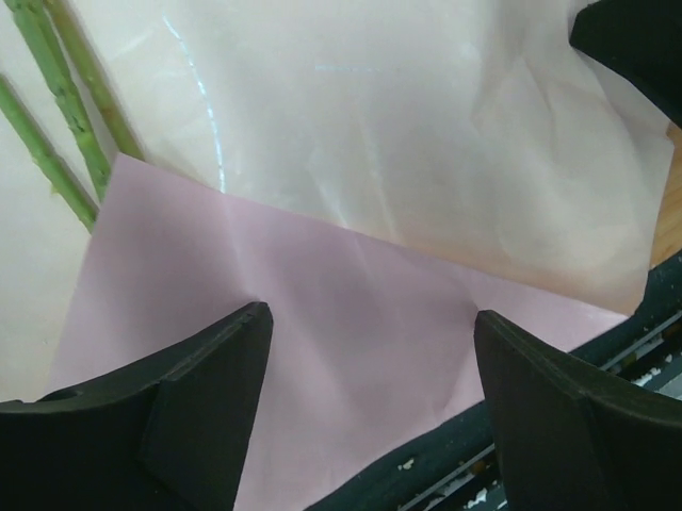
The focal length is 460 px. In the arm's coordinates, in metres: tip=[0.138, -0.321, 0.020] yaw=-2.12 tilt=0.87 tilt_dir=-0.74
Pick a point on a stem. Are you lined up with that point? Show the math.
Stem: pixel (4, 98)
Spot straight below the gripper: (359, 313)
Gap right in the image ~ -0.106 m
Gap up in the image ~ 0.064 m
Image right, in the arm's axes = (cos(yaw), sin(yaw)) = (cos(-2.12), sin(-2.12)) = (-0.522, -0.853)
Image up, in the arm's axes = (-sin(yaw), cos(yaw)) = (0.853, -0.522)
Move = gap right * image right + gap up * image up = -0.106 * (-0.522, -0.853) + 0.064 * (0.853, -0.522) = (0.110, 0.057) m
Goal = tip + move = (0.138, -0.321) + (0.110, 0.057) = (0.248, -0.264) m
Length of the move = sqrt(0.110**2 + 0.057**2) = 0.124 m
Lined up (within 0.02 m)? 0.124 >= 0.02, so no
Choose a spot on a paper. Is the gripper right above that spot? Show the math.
Paper: pixel (196, 250)
Spot straight below the gripper: (359, 313)
Gap right in the image ~ -0.053 m
Gap up in the image ~ 0.021 m
Image right, in the arm's axes = (cos(yaw), sin(yaw)) = (cos(-2.12), sin(-2.12)) = (-0.522, -0.853)
Image up, in the arm's axes = (-sin(yaw), cos(yaw)) = (0.853, -0.522)
Move = gap right * image right + gap up * image up = -0.053 * (-0.522, -0.853) + 0.021 * (0.853, -0.522) = (0.046, 0.034) m
Goal = tip + move = (0.138, -0.321) + (0.046, 0.034) = (0.184, -0.287) m
Length of the move = sqrt(0.046**2 + 0.034**2) = 0.057 m
Lined up (within 0.02 m)? 0.057 >= 0.02, so no
